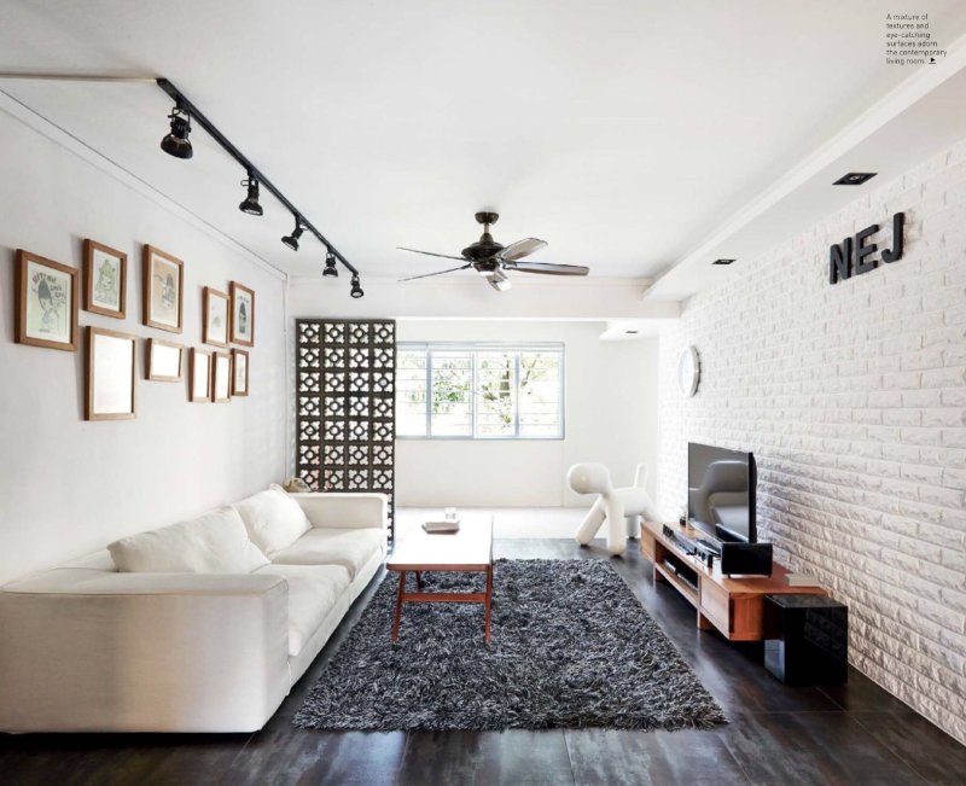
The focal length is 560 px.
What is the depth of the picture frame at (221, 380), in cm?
398.8
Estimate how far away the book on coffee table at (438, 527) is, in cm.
398.2
